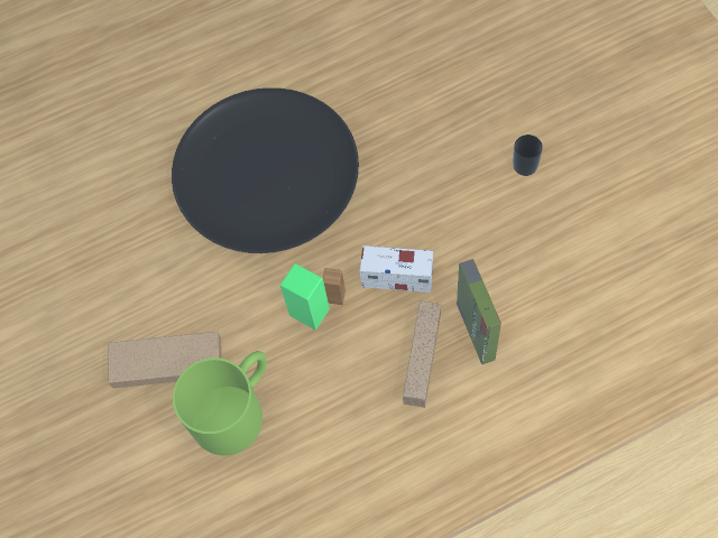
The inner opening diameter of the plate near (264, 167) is 21.8 cm.
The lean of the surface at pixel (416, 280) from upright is 1 deg.
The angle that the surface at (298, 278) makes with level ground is 0 deg.
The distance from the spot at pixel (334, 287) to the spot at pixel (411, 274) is 8.4 cm.
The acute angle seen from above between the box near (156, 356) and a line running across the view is 5 deg.
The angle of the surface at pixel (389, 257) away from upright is 90 deg.
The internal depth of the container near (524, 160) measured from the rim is 3.9 cm.
